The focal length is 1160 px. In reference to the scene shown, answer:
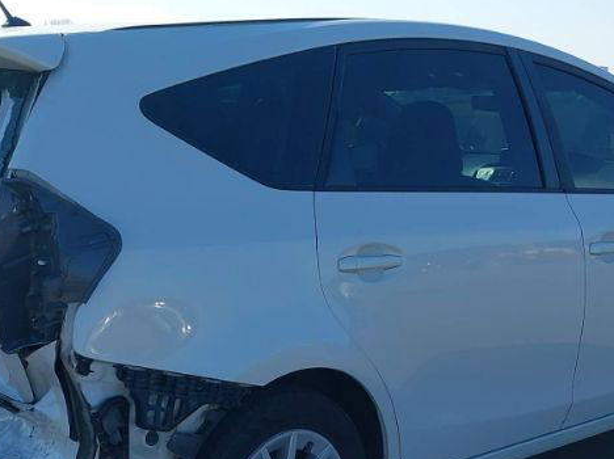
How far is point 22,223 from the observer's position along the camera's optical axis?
10.5ft

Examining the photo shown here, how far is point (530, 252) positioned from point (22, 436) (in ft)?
6.56

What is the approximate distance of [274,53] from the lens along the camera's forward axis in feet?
12.7

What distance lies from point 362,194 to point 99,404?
46.7 inches

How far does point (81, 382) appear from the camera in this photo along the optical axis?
3.21 m

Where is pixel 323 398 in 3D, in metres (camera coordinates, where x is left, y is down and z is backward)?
(-0.05, 0.54, -3.71)

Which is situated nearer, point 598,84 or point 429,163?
point 429,163

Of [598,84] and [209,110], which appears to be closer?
[209,110]

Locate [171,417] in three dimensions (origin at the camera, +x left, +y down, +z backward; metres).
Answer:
(0.40, 0.55, -3.33)

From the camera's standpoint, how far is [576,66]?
193 inches

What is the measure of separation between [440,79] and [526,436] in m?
1.41

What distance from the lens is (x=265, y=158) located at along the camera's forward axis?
12.2 feet

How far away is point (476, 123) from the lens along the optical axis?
440 centimetres

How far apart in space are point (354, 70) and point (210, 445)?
1.42 meters

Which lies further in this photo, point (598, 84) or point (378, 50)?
point (598, 84)

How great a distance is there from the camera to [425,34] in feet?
14.3

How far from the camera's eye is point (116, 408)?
324 centimetres

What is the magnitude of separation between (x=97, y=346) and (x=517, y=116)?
2.10 meters

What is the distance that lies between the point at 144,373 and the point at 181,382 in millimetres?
122

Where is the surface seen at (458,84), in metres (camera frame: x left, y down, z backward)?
(-0.56, -0.53, -4.42)

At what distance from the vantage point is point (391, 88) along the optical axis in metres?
4.17
